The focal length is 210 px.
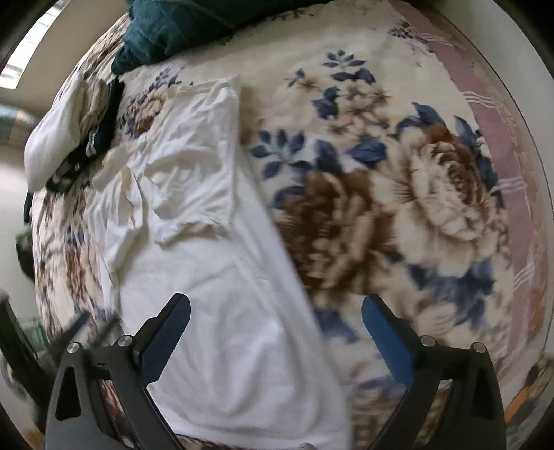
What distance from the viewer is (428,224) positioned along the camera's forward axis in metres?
0.187

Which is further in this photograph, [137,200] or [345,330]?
[137,200]

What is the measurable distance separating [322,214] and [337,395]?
23.9 centimetres

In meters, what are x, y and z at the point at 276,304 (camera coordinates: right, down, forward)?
(0.002, 0.083, 0.247)

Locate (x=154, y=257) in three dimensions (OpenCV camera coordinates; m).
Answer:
(-0.201, 0.038, 0.313)

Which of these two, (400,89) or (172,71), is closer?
(400,89)

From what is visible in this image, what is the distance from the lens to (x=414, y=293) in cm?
19.0

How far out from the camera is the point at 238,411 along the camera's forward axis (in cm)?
24.6

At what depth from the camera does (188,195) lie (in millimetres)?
297

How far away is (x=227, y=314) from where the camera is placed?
26.9 cm

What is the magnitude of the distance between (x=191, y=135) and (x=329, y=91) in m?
0.214

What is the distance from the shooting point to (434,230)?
0.184 meters

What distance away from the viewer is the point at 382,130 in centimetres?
21.1

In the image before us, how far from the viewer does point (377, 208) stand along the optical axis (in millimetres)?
214

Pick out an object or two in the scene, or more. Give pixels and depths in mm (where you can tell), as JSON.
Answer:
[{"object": "dark teal cloth", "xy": [180, 27]}, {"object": "floral blanket", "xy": [398, 180], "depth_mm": 203}, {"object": "white garment", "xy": [207, 242], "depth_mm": 287}]

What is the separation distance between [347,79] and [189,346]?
1.497ft

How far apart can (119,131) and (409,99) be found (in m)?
0.562
